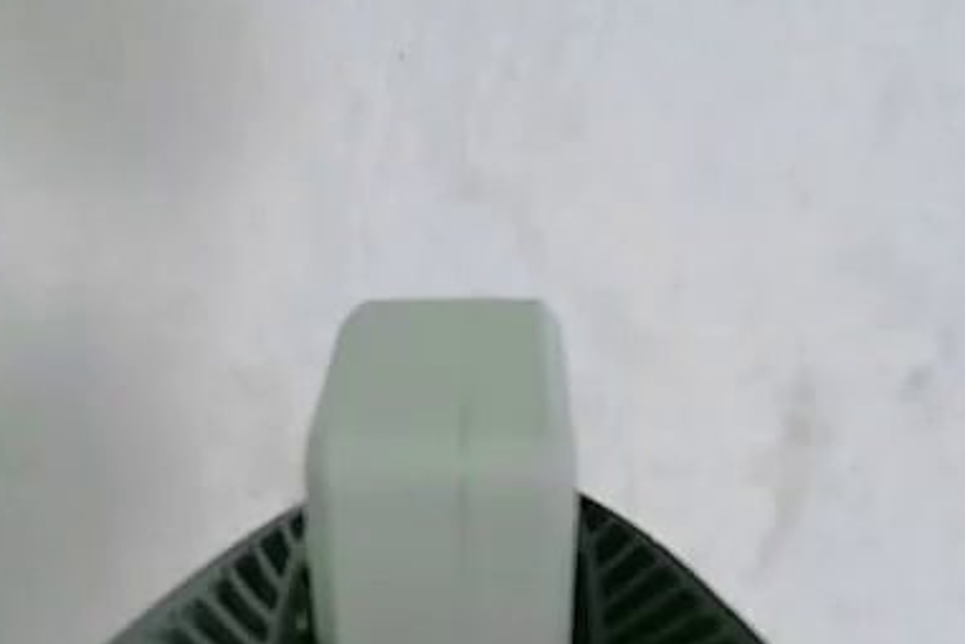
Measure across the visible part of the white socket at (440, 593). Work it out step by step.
Real size ~ 2.3 cm
Opposite edges: (310, 593), (573, 593)
Size in pixels = 573 - 310 = 263 px
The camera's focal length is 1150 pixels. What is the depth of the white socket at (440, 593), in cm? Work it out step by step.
Distance = focal length * real size / size in pixels = 1150 * 2.3 / 263 = 10.1 cm
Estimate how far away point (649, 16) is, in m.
0.165
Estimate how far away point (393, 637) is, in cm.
10.4
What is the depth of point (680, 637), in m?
0.101
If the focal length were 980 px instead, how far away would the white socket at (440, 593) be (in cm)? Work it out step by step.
Distance = focal length * real size / size in pixels = 980 * 2.3 / 263 = 8.6 cm
